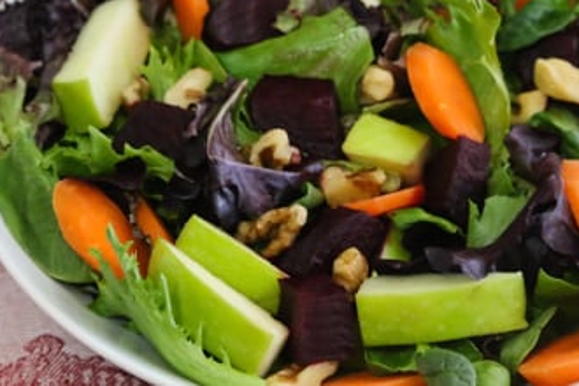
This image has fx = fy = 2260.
Is the apple slice with green skin at column 439, row 307's width under 0.3 in? (yes/no) no
Figure out the length of the dark red beet piece at column 334, row 241. Use inches. 1.3 in
The chopped walnut at column 274, row 228, length end to end? Use inches. 0.8 in
Tell me the distance from the camera to the dark red beet piece at column 334, row 241. Use inches. 25.6 in
I need the length of the apple slice with green skin at column 439, row 307. Use inches. 1.8 in
How far is the chopped walnut at column 274, row 228 from where the picture was taken? Use inches. 26.0 in
